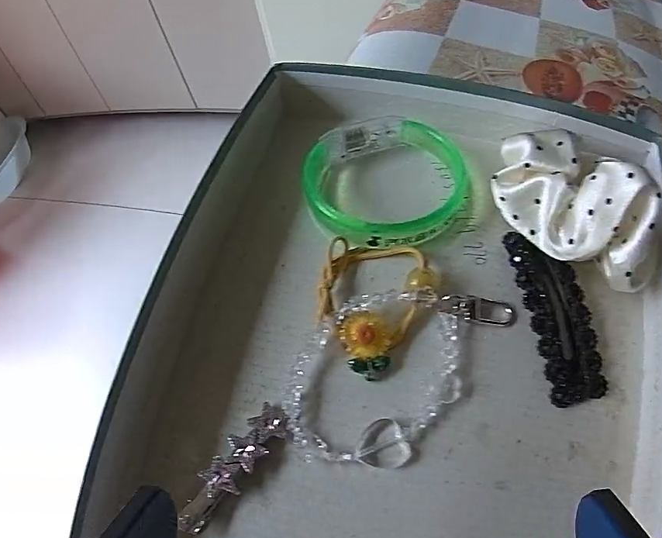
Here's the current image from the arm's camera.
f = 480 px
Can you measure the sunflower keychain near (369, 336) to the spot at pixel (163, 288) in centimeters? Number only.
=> 8.6
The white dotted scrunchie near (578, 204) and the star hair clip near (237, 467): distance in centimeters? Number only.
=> 16.7
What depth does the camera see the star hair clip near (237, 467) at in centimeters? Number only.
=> 16.7
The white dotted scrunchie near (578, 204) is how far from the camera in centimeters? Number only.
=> 16.9
